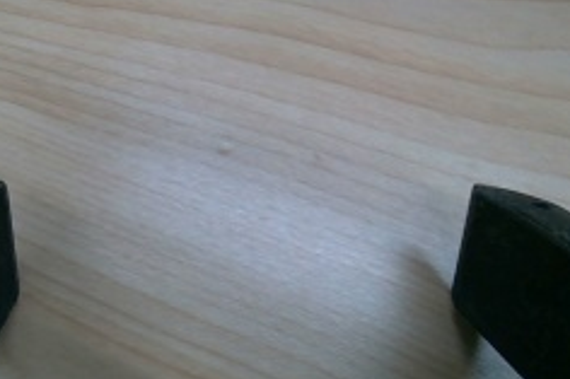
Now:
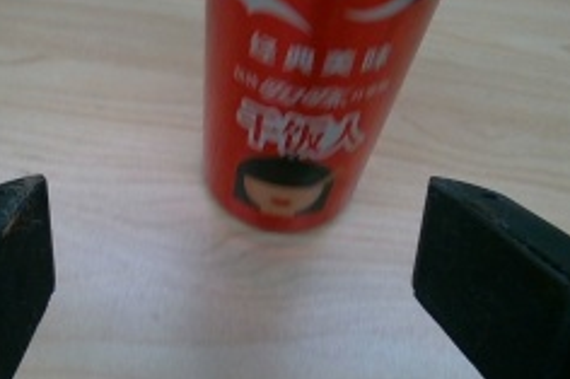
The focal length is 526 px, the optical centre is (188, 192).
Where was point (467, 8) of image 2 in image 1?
out of view
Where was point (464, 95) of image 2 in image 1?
out of view
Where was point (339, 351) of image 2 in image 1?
out of view
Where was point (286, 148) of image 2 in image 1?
out of view
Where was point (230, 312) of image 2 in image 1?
out of view
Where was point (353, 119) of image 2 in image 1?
out of view
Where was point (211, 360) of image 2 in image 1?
[422, 7]
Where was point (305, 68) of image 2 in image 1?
out of view
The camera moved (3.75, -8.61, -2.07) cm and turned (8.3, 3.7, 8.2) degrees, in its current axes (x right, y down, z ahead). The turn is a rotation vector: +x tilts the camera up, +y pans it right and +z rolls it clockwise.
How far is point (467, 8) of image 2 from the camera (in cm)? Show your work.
Match in image 1: out of view, so can't triangulate
Estimated depth ≈ 25.3 cm
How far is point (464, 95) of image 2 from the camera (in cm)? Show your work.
Match in image 1: out of view, so can't triangulate
Estimated depth ≈ 22.1 cm
